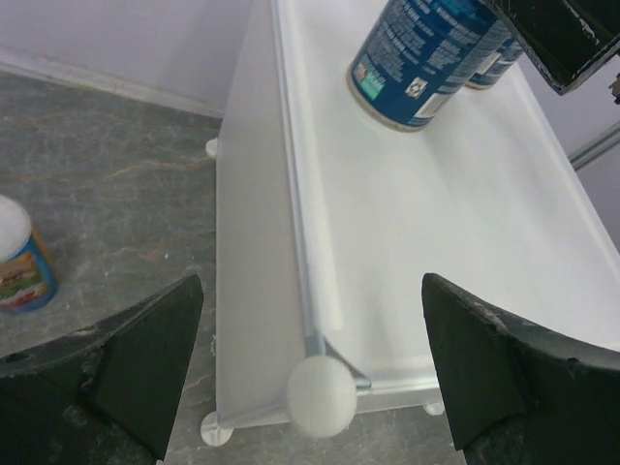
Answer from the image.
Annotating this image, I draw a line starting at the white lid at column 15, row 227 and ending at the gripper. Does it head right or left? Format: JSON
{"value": "right"}
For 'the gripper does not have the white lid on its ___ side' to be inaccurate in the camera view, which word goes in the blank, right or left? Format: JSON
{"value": "left"}
